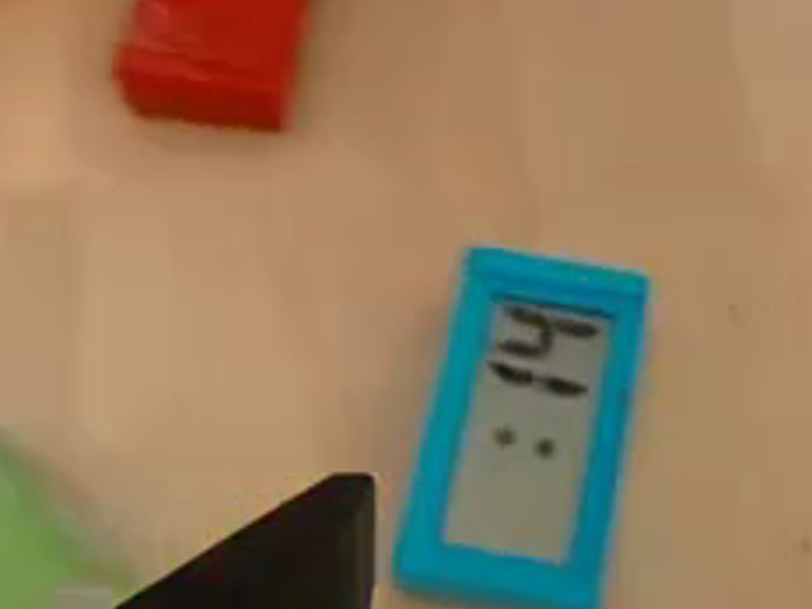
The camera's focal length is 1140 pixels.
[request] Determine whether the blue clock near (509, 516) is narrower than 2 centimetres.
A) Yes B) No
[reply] B) No
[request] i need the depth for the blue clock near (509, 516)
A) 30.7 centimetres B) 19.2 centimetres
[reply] B) 19.2 centimetres
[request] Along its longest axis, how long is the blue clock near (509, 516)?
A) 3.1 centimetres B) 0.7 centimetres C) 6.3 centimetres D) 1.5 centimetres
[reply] C) 6.3 centimetres
